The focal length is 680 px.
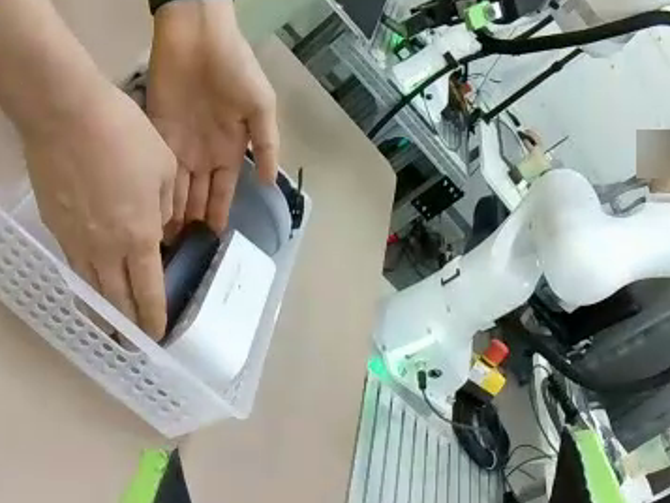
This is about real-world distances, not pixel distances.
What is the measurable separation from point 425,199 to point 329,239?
1.145 metres

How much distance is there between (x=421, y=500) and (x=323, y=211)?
0.426 meters

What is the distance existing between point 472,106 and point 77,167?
190.9cm

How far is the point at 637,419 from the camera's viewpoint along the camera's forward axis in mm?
2589

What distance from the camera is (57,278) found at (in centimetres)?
38.1

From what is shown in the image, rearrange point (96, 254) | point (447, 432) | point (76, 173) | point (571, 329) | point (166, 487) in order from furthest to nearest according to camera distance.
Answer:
point (571, 329), point (447, 432), point (96, 254), point (76, 173), point (166, 487)

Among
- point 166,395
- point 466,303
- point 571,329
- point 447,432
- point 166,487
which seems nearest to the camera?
point 166,487

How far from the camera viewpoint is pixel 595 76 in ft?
9.383

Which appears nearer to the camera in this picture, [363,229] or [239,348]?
[239,348]

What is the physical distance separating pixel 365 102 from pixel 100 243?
1.673 m

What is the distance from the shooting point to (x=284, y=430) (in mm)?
567

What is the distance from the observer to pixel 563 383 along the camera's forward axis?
123.7 centimetres

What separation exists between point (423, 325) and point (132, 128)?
701mm

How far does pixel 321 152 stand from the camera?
921mm

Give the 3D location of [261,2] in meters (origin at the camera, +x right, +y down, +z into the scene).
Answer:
(-0.093, -0.321, 0.837)

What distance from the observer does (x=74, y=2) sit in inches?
25.18

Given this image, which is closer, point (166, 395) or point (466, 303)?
point (166, 395)

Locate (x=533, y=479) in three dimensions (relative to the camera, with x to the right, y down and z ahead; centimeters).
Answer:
(34.5, 39.4, 110.4)

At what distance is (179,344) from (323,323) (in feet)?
0.914

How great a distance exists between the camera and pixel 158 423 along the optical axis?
17.93 inches

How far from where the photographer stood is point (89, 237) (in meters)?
0.361

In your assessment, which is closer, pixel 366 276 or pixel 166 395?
pixel 166 395

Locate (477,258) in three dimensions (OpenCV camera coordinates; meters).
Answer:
(0.204, 0.009, 0.962)
